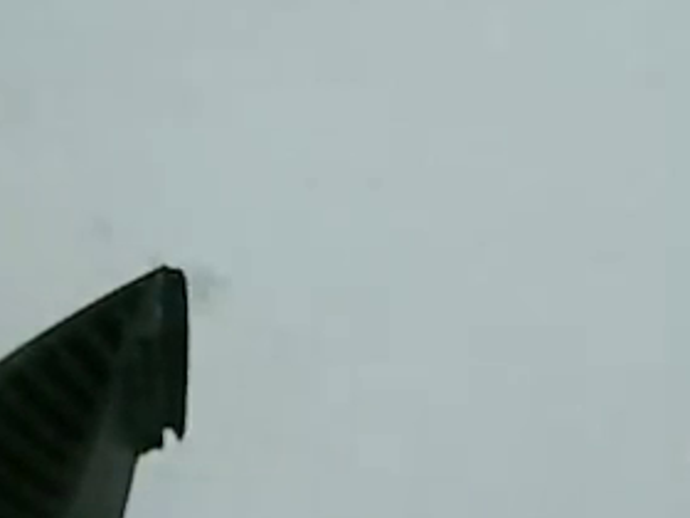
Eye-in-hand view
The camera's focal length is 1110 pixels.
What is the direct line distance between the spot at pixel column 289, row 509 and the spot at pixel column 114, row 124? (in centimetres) 9.3
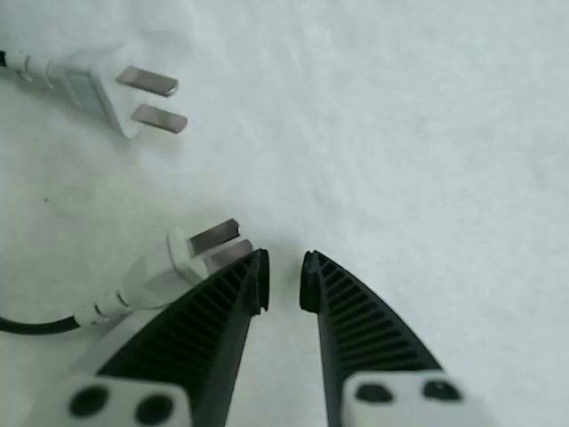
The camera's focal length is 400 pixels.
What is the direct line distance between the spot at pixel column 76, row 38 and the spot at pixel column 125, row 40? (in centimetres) 1.6
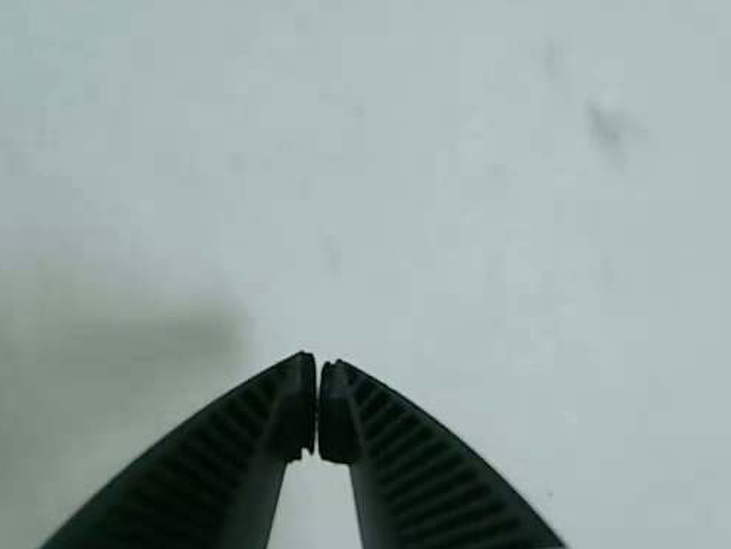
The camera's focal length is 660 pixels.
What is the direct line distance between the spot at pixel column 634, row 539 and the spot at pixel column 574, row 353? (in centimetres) 5.9
